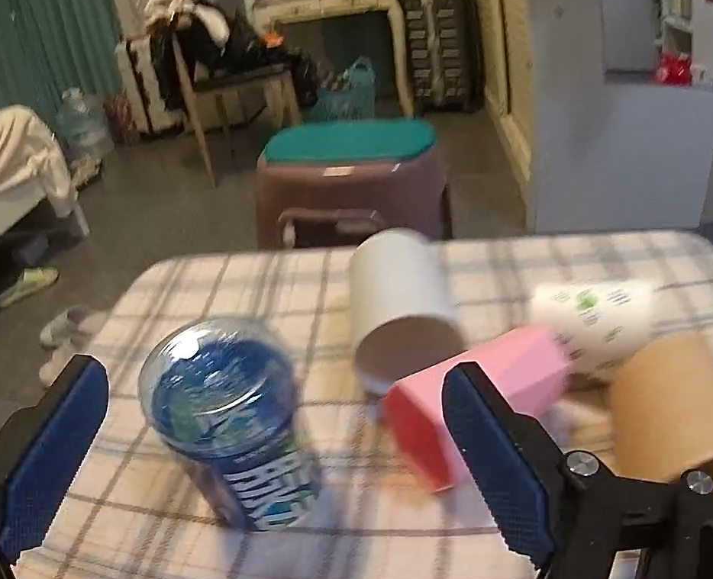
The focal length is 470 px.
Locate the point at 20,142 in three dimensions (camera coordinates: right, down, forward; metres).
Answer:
(-1.134, -0.483, 1.244)

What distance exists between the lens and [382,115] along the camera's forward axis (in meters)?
2.217

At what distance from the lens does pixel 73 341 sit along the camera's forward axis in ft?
3.436

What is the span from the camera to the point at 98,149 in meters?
2.431

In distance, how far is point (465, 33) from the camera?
2.005 metres

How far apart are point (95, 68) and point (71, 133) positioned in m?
0.812

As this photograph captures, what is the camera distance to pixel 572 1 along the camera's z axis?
88.8cm

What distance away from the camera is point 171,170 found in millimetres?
2124

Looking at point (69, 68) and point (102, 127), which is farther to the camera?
point (69, 68)

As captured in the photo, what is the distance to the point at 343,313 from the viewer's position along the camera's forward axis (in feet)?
1.223

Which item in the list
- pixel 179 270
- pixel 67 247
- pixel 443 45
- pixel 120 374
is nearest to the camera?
pixel 120 374

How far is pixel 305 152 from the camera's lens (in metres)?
0.787

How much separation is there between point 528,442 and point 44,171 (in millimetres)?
1755

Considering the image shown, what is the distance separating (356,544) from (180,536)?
98 mm

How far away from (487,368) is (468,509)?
79 mm

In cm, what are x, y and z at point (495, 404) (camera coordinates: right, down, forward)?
(3.1, 2.5, 9.8)

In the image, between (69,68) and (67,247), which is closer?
(67,247)

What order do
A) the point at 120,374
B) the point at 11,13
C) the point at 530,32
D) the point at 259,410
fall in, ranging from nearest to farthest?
the point at 259,410, the point at 120,374, the point at 530,32, the point at 11,13

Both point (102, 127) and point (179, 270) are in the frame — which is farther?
point (102, 127)

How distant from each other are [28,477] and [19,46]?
3.996 m

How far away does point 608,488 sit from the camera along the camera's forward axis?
0.239ft

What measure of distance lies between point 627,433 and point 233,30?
6.188 feet

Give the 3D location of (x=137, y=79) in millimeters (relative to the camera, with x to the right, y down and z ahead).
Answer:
(-1265, -1225, 2343)
